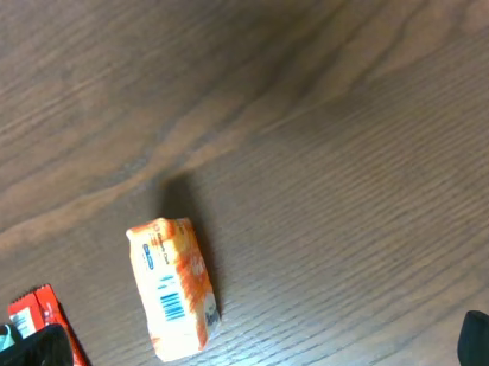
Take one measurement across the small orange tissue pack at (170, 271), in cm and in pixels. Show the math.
Physical size ≈ 7.4 cm
Edge pixels: (156, 219), (192, 353)
Size in pixels = √((192 - 156)² + (353 - 219)²) = 139 px
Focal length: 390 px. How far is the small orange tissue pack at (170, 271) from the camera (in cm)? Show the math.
Depth = focal length × physical size / size in pixels = 390 × 7.4 / 139 = 20.8 cm
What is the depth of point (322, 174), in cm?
25.1
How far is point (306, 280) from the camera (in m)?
0.250
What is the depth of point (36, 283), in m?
0.266
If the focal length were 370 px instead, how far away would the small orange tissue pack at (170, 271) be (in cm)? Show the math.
Depth = focal length × physical size / size in pixels = 370 × 7.4 / 139 = 19.7 cm
